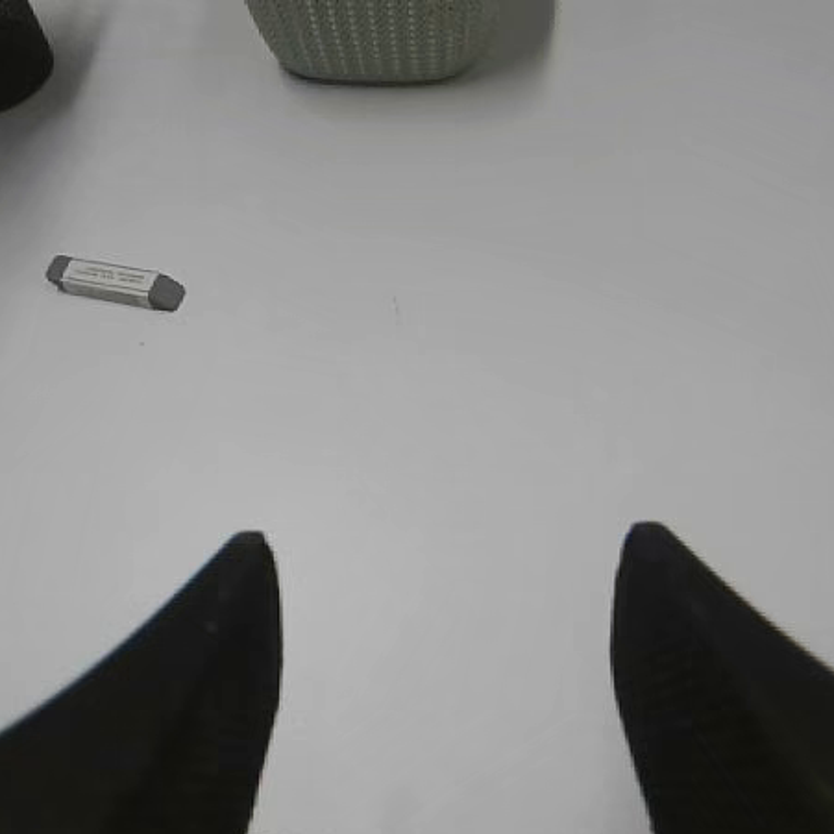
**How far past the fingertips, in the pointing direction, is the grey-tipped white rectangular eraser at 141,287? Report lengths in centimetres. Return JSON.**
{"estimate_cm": 33}

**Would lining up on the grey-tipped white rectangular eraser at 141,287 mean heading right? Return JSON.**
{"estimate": false}

